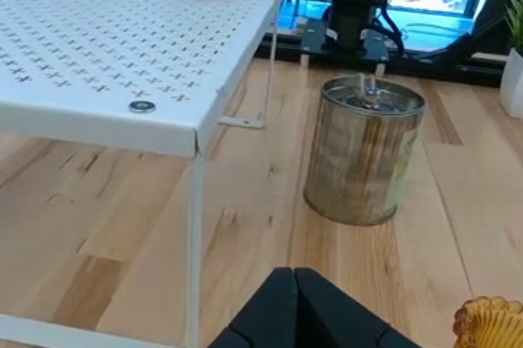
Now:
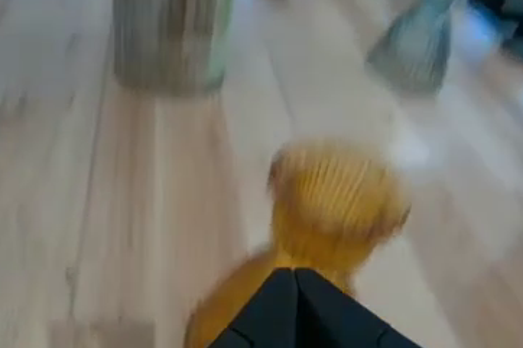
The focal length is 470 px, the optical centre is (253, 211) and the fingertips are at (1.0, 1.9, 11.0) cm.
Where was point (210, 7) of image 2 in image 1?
[392, 158]
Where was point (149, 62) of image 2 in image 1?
[336, 197]
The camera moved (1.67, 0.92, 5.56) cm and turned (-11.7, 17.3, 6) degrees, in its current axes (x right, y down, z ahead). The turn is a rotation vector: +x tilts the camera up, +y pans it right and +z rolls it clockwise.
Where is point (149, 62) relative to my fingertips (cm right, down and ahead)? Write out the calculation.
Same point in image 1: (336, 197)
Lens distortion: small
Without the rotation = (336, 197) rotated by (11.7, -17.3, -6) degrees = (186, 98)
Parallax in x = 186 − 149 = 37 px
Pixels from centre = 186 − 253 = -67 px
Depth = (focal length × move right − pixels from centre × move ahead) ÷ parallax = (470 × 1.67 − (-67) × 5.56) ÷ 37 = (784.9 − (-372.52)) ÷ 37 = 1157.42 ÷ 37 = 31.3 cm
Right of the camera = (x − centre x) × depth ÷ focal length = (149 − 253) × 31.3 ÷ 470 = -6.9 cm
Down from the camera = (y − centre y) × depth ÷ focal length = (62 − 211) × 31.3 ÷ 470 = -9.9 cm
From the fingertips = (right, down, depth) − fingertips = (-6.9, -9.9, 31.3) − (1.0, 1.9, 11.0) = (-7.9, -11.8, 20.3) cm
Is that point where the fingertips would close? no
